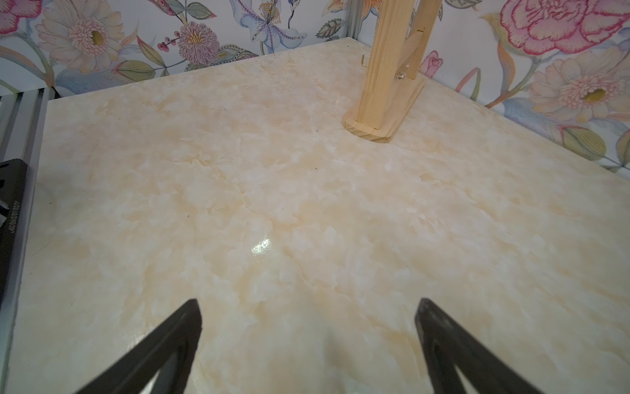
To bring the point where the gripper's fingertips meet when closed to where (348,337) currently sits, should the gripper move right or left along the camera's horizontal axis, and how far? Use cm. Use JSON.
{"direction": "right", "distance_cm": 3.5}

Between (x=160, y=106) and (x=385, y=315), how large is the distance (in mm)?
457

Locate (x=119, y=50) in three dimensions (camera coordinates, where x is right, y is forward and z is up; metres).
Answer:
(-0.379, 0.443, 0.261)

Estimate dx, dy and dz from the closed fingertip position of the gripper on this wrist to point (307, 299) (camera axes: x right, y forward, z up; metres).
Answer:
(-0.001, 0.113, -0.047)

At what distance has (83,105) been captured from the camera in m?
0.382

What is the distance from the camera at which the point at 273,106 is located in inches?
16.18

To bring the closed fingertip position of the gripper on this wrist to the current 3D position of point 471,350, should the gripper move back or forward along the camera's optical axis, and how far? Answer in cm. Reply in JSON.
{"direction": "back", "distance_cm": 3.0}

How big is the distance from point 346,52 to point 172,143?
1.594ft

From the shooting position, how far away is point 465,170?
1.070ft

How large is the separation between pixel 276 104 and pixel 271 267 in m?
0.295

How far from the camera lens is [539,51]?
379 mm

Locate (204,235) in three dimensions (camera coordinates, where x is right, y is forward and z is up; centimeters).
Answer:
(-11.4, 24.4, -4.8)

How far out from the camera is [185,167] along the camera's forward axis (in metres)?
0.306

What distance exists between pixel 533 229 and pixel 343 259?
23.8 cm

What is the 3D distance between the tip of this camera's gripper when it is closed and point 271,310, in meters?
0.123

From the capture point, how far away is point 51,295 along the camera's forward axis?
7.85 inches

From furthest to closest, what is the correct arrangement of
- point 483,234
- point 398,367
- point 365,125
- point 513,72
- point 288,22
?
1. point 288,22
2. point 513,72
3. point 365,125
4. point 483,234
5. point 398,367

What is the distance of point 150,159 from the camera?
312mm

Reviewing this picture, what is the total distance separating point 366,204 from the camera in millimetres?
282

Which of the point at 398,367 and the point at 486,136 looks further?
the point at 486,136

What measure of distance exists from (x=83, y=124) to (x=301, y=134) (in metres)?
0.348

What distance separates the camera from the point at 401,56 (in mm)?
309

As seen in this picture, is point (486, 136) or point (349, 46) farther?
point (349, 46)

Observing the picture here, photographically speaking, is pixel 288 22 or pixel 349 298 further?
pixel 288 22

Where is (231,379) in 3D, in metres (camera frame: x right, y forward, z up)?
(-0.059, 0.170, -0.137)

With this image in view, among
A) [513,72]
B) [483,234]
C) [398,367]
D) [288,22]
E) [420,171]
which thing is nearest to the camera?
[398,367]

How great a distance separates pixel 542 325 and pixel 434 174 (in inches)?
7.19
